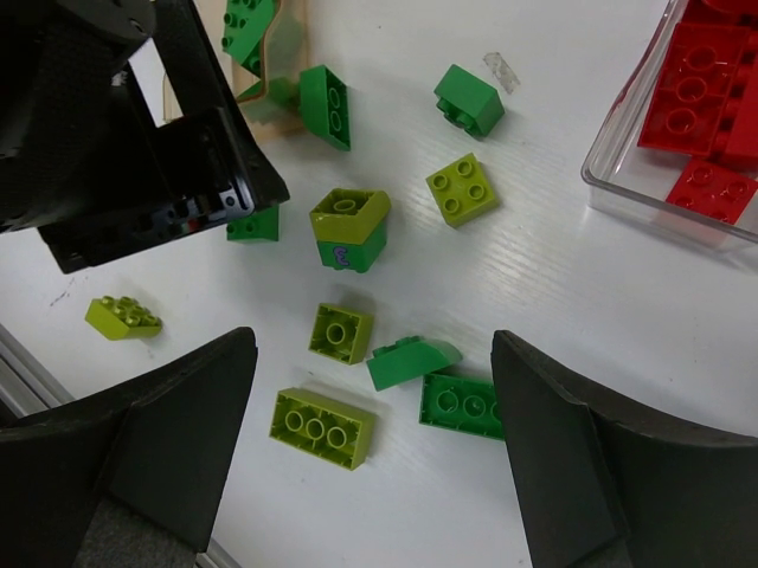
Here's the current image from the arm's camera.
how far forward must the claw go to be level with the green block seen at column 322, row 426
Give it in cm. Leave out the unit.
3.6
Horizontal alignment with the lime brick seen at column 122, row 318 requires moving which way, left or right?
left
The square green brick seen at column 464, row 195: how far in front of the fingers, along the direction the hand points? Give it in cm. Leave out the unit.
12.9
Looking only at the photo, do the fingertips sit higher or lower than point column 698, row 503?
Higher
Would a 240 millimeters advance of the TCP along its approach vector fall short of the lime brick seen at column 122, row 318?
No
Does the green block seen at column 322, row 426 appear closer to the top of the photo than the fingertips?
No
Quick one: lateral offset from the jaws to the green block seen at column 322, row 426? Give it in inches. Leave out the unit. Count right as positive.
-1.4
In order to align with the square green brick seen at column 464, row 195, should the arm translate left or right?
right
